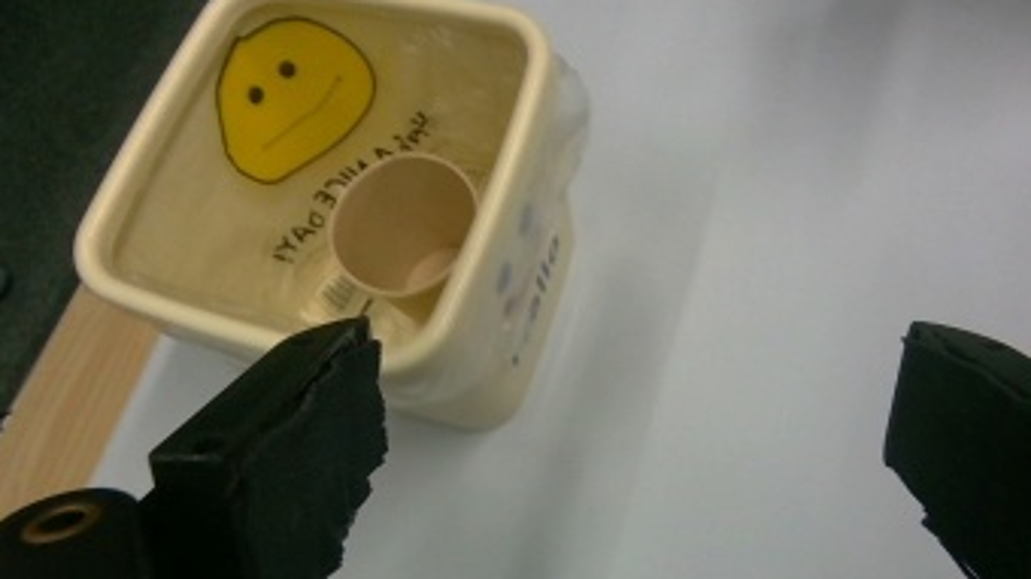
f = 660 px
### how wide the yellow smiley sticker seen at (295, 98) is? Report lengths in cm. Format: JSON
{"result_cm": 7.5}

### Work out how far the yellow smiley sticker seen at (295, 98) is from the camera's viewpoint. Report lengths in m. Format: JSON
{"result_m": 0.324}

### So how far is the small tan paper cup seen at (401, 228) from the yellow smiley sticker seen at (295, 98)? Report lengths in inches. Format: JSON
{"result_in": 3.2}

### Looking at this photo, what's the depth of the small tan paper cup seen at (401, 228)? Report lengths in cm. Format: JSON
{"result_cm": 35.0}

